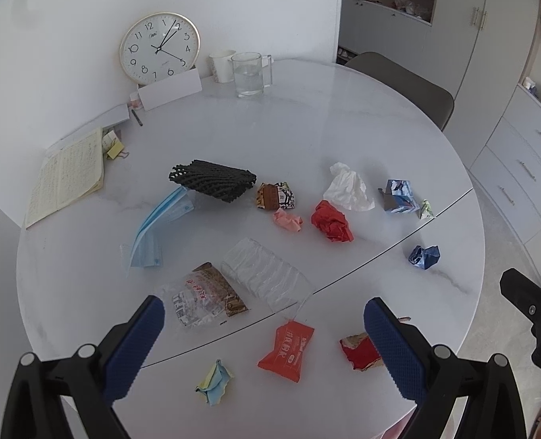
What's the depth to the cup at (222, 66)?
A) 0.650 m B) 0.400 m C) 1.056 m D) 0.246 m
A) 0.650 m
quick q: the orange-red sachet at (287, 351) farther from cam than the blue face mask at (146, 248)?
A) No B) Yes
A) No
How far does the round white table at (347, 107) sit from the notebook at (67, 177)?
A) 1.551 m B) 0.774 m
B) 0.774 m
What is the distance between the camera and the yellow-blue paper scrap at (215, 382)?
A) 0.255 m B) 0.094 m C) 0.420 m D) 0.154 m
A) 0.255 m
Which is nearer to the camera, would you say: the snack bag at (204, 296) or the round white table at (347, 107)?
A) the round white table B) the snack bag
B) the snack bag
